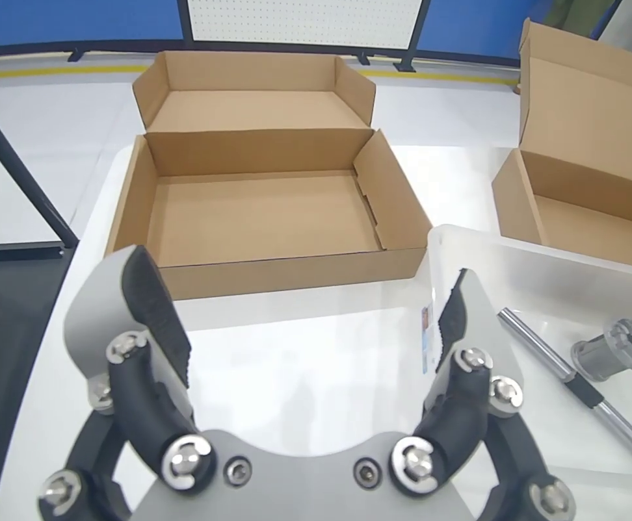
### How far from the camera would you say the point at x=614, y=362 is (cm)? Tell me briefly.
The camera sees the point at x=614, y=362 at a depth of 30.6 centimeters.

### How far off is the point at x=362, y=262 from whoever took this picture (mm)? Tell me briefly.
The camera is separated from the point at x=362, y=262 by 342 millimeters.

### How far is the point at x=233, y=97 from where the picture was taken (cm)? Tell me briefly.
The point at x=233, y=97 appears at a camera distance of 54.1 centimeters.

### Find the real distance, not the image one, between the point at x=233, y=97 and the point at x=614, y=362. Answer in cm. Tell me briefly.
The point at x=233, y=97 and the point at x=614, y=362 sit about 63.4 centimeters from each other.

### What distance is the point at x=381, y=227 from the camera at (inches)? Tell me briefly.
From the lens, the point at x=381, y=227 is about 16.7 inches away.

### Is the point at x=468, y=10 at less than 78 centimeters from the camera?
nope

